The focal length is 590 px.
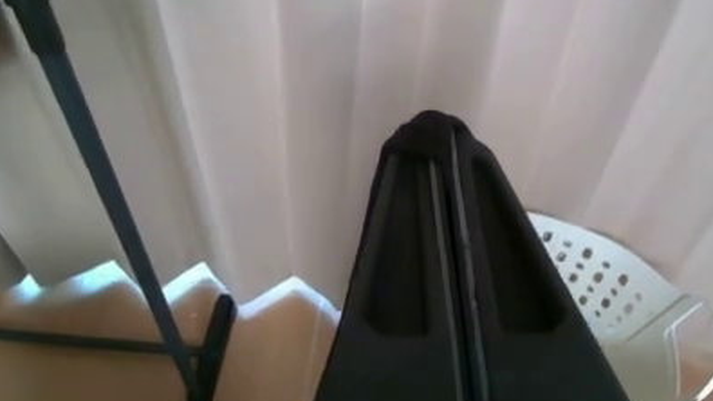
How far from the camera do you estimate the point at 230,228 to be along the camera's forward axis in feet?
3.228

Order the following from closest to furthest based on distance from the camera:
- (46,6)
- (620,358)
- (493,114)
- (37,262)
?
(46,6) < (493,114) < (620,358) < (37,262)

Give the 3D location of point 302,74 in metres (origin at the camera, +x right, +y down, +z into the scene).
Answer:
(-0.070, -0.167, 0.779)

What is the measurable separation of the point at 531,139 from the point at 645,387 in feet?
1.342

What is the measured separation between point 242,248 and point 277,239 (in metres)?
0.068

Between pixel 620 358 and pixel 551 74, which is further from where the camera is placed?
pixel 620 358

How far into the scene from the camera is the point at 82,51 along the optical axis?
2.549 feet

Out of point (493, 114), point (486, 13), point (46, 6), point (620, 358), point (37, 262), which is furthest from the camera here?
point (37, 262)

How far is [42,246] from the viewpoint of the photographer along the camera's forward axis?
1094mm

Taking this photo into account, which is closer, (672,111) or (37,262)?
(672,111)

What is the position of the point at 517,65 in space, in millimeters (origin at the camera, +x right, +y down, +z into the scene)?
(196, -164, 696)

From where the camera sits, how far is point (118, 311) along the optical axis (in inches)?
46.58

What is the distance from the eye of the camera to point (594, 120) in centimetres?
76.0

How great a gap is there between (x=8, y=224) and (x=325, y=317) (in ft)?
1.906

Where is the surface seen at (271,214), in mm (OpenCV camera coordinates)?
(-143, 22, 1020)

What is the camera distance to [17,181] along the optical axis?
972 mm

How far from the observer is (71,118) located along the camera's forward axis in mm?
551

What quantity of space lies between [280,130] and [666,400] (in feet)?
2.190

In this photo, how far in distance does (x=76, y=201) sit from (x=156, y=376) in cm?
34.3

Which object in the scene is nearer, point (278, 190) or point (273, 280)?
point (278, 190)

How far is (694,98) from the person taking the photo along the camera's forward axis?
698 mm

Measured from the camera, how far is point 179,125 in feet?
2.615

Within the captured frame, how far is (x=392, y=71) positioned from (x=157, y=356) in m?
0.725
